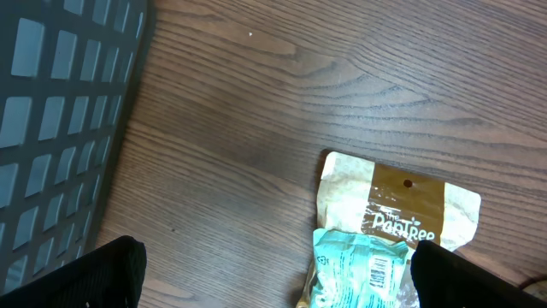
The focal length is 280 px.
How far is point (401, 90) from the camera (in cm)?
25.6
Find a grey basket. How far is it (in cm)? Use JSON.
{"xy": [71, 51], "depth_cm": 15.1}
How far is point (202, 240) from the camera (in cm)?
29.5
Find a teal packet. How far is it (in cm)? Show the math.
Position in the image: (360, 263)
Opposite edges: (316, 268), (404, 271)
Apparent size = sqrt((404 - 316)**2 + (271 - 268)**2) = 88 px
Physical size ~ 7.4 cm
Distance = focal length * physical size / apparent size = 280 * 7.4 / 88 = 23.5 cm
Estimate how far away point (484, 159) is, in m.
0.261
